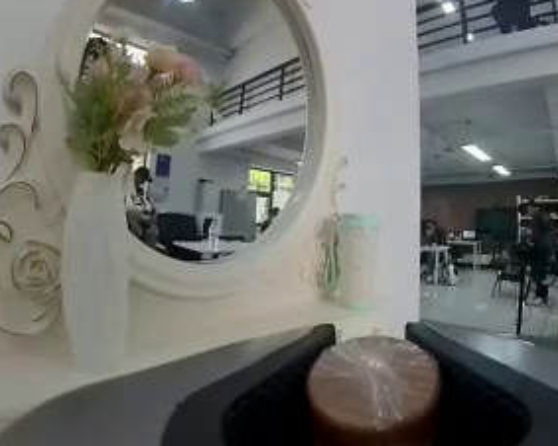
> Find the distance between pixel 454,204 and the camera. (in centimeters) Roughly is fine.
Roughly 487cm
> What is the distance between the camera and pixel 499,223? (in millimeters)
Roughly 4175mm
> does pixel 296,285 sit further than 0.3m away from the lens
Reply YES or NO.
YES
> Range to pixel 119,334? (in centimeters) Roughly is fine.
Roughly 34cm
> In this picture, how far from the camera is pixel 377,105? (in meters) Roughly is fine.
Roughly 0.78m
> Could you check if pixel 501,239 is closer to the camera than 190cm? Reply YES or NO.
NO
